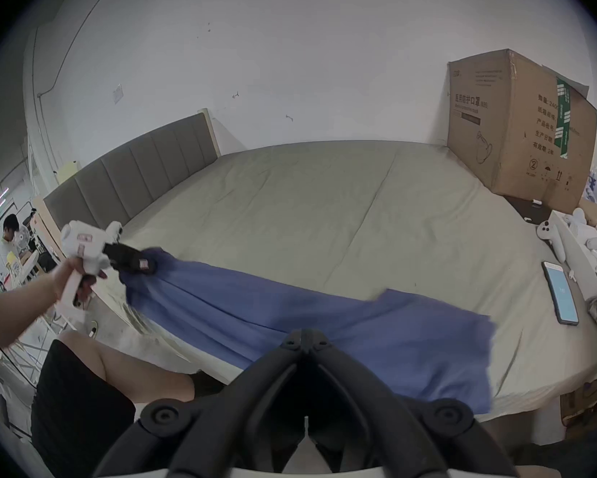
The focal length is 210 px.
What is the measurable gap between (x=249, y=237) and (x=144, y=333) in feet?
1.264

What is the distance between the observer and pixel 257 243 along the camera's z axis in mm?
443

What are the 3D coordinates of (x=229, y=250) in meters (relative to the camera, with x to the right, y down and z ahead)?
(-0.154, 0.025, 0.442)

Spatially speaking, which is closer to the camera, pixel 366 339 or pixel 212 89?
pixel 366 339

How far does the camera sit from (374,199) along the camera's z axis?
506mm

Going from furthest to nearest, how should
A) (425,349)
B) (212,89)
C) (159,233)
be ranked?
(212,89) → (159,233) → (425,349)

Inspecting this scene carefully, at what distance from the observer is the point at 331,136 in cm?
113.0

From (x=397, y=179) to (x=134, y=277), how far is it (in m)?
0.771

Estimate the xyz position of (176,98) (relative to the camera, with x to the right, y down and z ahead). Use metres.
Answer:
(-0.951, -1.093, 1.171)

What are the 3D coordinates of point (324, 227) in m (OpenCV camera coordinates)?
(0.058, -0.026, 0.447)

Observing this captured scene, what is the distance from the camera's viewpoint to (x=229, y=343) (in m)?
0.257

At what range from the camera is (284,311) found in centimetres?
27.7

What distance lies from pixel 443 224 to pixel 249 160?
0.971 metres

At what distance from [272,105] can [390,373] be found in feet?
4.478

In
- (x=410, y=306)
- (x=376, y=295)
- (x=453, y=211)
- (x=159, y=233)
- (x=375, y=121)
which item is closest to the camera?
(x=410, y=306)

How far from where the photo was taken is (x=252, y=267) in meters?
0.388

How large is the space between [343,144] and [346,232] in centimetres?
79.6

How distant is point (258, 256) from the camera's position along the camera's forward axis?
0.411m

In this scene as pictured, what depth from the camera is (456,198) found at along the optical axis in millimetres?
465

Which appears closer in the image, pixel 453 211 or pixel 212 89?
pixel 453 211

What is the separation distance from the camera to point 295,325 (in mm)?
254

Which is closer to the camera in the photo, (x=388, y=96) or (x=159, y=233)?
(x=159, y=233)

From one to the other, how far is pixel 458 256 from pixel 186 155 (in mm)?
1384
